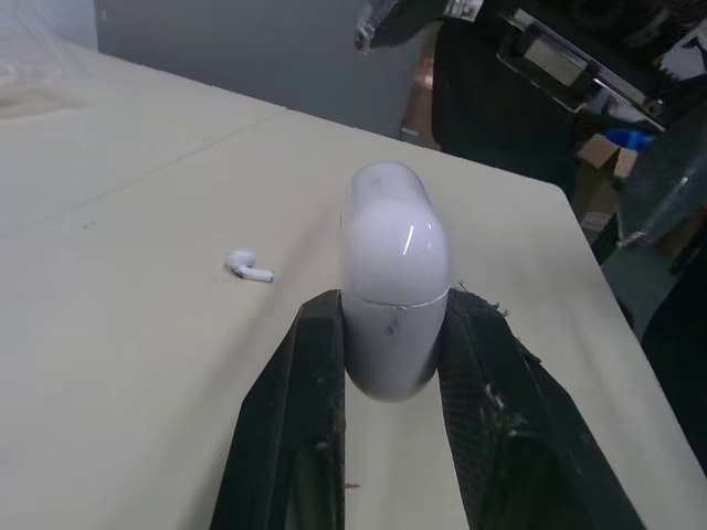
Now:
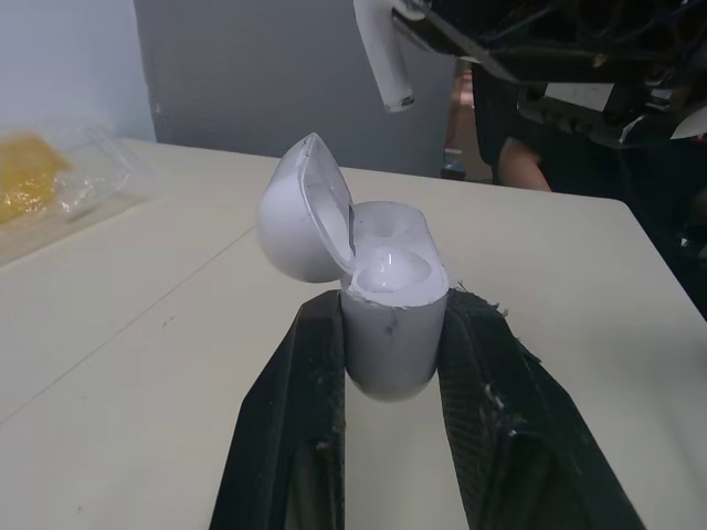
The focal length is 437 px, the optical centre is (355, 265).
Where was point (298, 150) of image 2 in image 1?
moved
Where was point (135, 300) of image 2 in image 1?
[57, 202]
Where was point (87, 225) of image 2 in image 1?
[5, 118]
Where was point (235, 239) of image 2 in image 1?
[180, 159]
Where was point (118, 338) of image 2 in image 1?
[33, 236]
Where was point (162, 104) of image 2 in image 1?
[110, 8]
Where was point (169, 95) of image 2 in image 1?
[118, 0]
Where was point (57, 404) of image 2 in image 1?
out of view
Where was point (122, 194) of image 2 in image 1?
[51, 93]
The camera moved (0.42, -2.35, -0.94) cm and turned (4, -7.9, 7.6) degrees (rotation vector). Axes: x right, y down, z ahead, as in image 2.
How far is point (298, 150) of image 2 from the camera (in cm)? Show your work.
Match in image 1: it moved, so can't triangulate
Estimated depth ~ 8.6 cm
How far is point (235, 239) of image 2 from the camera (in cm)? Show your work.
Match in image 1: (180, 159)
Lens distortion: small
Without the rotation = (180, 159) rotated by (-4, 7.9, -7.6) degrees = (239, 213)
Parallax in y = 213 - 239 = -26 px
Pixels from centre = 213 - 265 = -52 px
Depth = (focal length * move down - pixels from centre * move ahead) / parallax = (437 * (-2.35) - (-52) * (-0.94)) / (-26) = (-1026.95 - 48.88) / (-26) = -1075.83 / (-26) = 41.4 cm
